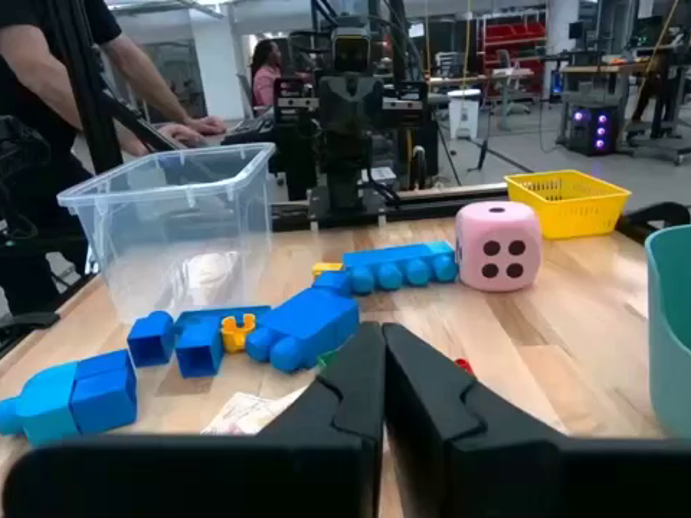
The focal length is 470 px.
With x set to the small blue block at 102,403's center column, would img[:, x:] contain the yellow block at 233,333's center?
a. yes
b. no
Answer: a
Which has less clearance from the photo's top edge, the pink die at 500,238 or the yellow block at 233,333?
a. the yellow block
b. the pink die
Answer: b
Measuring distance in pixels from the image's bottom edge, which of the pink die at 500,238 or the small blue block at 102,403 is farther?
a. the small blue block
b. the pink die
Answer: b
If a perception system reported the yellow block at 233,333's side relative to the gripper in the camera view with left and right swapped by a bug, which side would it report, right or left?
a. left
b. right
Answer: b
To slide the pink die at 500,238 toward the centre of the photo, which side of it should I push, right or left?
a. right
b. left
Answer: a
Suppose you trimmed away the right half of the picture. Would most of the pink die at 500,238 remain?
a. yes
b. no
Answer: b
